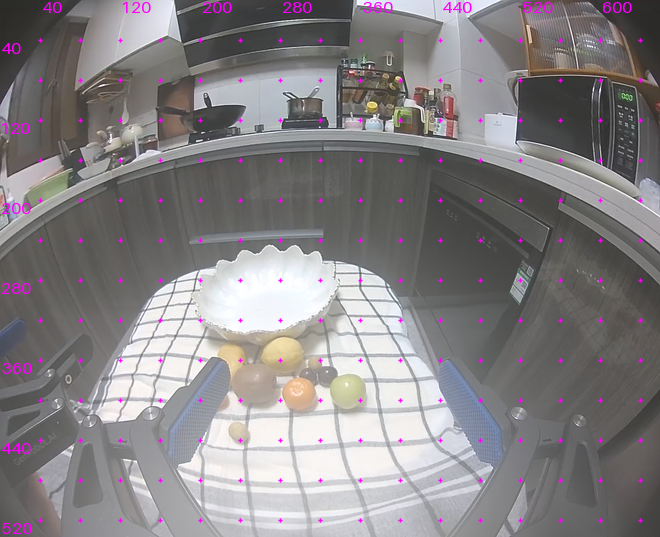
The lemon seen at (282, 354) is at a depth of 35.2 cm.
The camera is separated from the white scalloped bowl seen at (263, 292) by 54.0 cm.
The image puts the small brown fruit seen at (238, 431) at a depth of 26.6 cm.
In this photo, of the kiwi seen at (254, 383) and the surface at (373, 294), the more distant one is the surface at (373, 294).
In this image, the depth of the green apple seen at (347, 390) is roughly 30.6 cm.
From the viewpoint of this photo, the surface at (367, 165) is 85.2 cm away.
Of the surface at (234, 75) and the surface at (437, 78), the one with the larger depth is the surface at (234, 75).
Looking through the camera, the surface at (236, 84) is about 103.7 cm away.
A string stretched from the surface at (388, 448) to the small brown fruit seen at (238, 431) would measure 19.1 cm.
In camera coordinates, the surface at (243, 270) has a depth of 56.2 cm.
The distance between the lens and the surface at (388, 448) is 26.9 cm.
